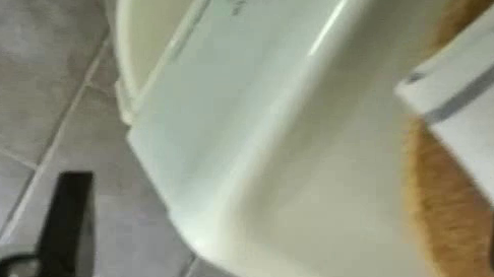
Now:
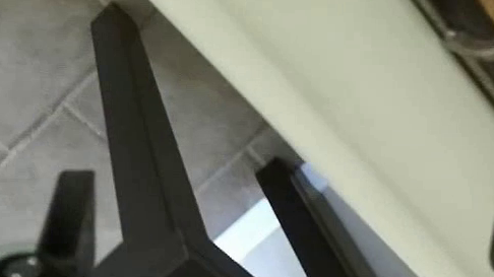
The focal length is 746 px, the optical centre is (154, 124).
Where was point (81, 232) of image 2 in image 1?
on the gripper
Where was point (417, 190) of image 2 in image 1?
out of view
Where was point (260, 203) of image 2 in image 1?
out of view
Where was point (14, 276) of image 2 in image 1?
on the gripper
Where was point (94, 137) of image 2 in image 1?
hidden
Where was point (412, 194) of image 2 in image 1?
out of view
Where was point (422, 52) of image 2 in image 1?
out of view
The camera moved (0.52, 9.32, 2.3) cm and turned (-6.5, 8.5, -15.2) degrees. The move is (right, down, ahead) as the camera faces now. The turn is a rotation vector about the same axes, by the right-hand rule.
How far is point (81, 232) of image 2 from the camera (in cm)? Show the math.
Same point in image 1: it moves with the camera, so can't triangulate
Depth by eye ≈ 13.3 cm
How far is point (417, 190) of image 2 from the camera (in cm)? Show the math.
Same point in image 1: out of view, so can't triangulate
Depth by eye ≈ 32.7 cm
